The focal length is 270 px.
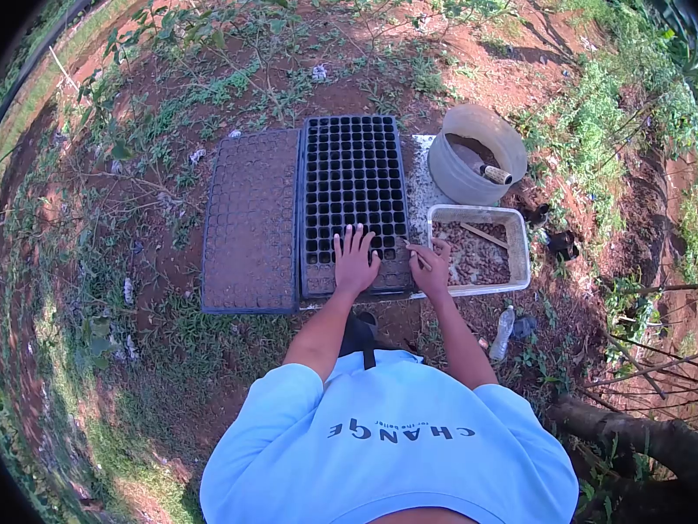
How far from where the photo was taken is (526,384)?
1186 millimetres

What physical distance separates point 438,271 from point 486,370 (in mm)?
240

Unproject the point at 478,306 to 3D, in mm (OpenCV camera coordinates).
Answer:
(718, 246, 1350)

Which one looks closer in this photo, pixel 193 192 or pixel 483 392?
pixel 483 392

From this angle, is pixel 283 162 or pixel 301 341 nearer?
pixel 301 341

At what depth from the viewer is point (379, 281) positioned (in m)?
0.640

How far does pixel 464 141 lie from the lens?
2.319ft

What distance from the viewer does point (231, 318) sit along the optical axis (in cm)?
137.9

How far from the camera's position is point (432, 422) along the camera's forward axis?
0.262 metres

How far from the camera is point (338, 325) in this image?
1.560ft

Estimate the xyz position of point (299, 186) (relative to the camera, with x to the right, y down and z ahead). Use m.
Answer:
(-0.133, -0.200, 0.685)

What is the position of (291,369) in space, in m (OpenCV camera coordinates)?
(-0.077, 0.141, 0.327)

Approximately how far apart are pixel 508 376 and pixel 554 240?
89.1 centimetres

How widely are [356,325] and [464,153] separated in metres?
0.851

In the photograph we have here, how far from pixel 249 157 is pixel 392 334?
110.7cm

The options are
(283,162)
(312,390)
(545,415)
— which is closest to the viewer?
(312,390)

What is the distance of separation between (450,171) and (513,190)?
1173mm

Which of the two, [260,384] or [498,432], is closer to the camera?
[498,432]

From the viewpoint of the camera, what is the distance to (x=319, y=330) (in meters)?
0.429

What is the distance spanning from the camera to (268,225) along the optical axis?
2.171 feet

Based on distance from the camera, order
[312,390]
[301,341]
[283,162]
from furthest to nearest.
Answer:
[283,162] > [301,341] > [312,390]

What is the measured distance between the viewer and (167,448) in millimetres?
1294

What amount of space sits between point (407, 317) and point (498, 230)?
800mm
